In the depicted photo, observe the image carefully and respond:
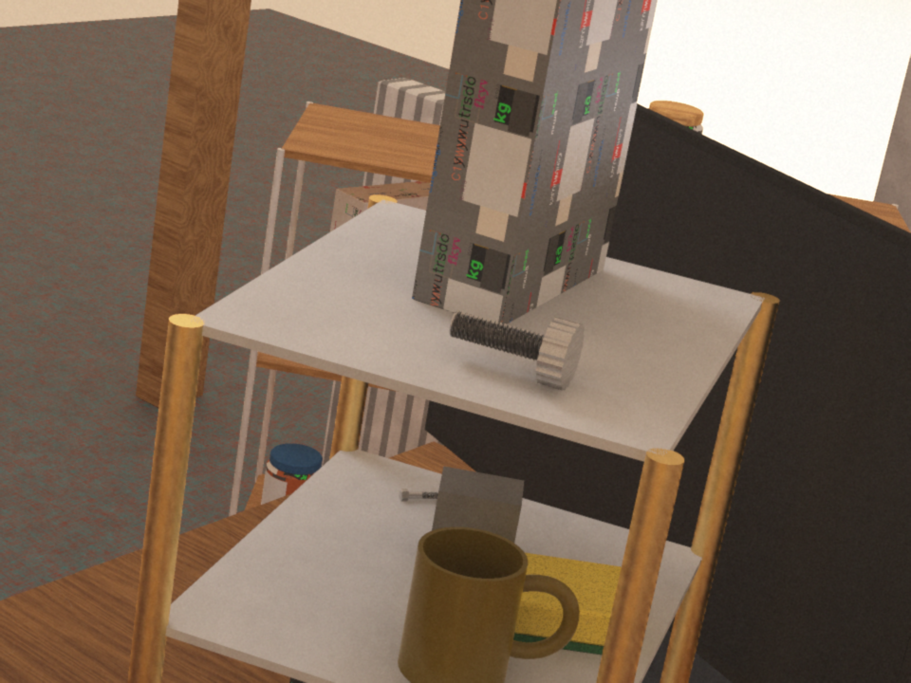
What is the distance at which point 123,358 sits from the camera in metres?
3.844

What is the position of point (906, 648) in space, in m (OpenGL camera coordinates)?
(0.304, -0.207, -1.239)

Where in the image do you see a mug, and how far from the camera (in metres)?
(474, 611), 1.051 metres

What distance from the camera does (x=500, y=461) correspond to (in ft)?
5.366

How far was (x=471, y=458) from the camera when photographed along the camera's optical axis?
1676 millimetres

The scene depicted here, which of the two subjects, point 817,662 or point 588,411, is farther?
point 817,662

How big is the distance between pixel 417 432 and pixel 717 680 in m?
1.844

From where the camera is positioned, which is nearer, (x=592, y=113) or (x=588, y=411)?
(x=588, y=411)

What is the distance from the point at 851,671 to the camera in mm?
1284

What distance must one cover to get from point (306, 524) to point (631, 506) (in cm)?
33.8

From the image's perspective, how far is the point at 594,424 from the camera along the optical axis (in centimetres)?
98.4

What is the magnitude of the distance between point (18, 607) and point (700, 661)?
56.3cm

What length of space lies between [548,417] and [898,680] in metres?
0.411

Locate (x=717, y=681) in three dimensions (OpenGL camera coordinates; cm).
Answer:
(21.7, -28.1, -151.9)

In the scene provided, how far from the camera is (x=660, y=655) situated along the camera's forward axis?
154.3 centimetres

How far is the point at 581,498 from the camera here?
1.538 meters

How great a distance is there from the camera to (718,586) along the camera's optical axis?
139.7cm

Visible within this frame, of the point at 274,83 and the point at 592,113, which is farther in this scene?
the point at 274,83
